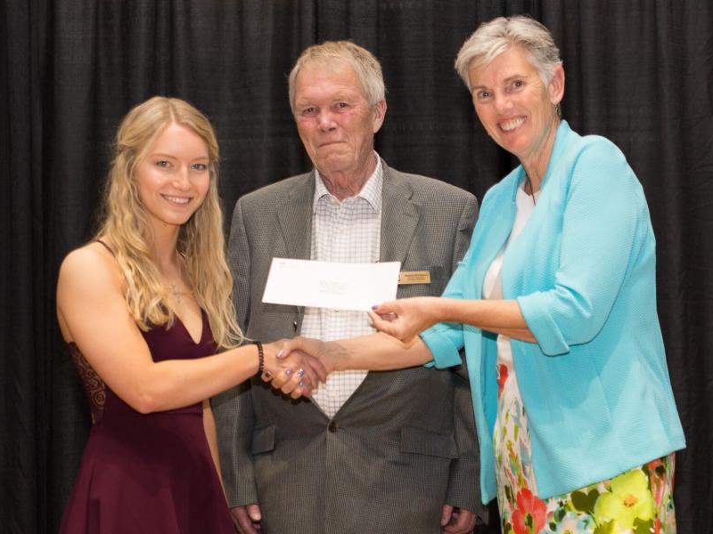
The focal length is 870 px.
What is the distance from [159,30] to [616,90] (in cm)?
220

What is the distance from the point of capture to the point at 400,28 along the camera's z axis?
4.12 m

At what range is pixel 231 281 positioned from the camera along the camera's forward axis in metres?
2.77

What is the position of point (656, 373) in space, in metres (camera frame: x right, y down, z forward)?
(0.75, 0.27, 2.16)

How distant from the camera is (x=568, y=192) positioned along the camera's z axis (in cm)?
220

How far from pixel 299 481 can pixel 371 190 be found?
3.34 ft

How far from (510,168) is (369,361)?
1725mm

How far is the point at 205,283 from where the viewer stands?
2683mm

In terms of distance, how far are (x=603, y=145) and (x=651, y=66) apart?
2.06 metres

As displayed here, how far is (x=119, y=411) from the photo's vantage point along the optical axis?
2.35m

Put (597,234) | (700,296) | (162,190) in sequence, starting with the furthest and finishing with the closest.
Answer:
(700,296), (162,190), (597,234)

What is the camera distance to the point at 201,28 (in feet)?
13.8

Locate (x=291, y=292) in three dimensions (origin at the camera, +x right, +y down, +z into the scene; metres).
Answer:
(-0.18, 0.07, 2.43)

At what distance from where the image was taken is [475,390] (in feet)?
8.15

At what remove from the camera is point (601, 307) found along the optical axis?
6.83 feet

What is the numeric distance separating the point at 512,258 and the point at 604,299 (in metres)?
0.29

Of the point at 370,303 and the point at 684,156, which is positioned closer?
the point at 370,303

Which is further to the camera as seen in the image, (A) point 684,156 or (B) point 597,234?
(A) point 684,156

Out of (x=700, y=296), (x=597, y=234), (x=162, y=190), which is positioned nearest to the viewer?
(x=597, y=234)

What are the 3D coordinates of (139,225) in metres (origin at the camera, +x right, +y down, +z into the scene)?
(-0.64, -0.12, 2.54)

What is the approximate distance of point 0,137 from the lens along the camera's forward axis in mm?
4240

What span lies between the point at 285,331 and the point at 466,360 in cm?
60

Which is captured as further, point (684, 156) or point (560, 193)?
point (684, 156)
